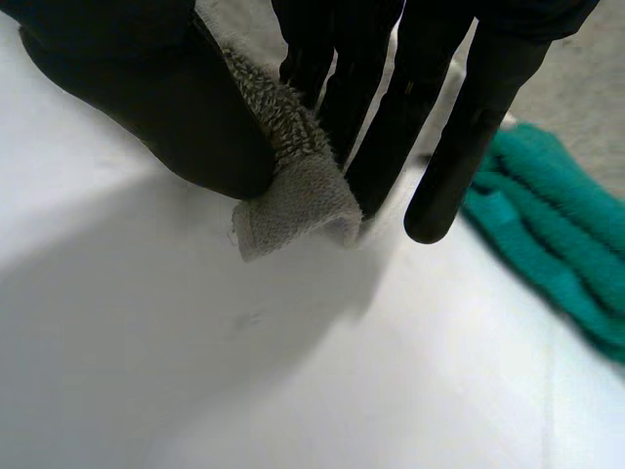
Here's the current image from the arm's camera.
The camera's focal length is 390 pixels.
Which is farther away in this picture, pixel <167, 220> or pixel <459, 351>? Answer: pixel <459, 351>
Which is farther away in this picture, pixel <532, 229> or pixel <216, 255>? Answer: pixel <532, 229>
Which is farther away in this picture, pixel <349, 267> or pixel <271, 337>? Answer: pixel <349, 267>
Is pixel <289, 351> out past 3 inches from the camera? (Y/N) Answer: Y
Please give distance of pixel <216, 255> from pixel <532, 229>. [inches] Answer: 7.7
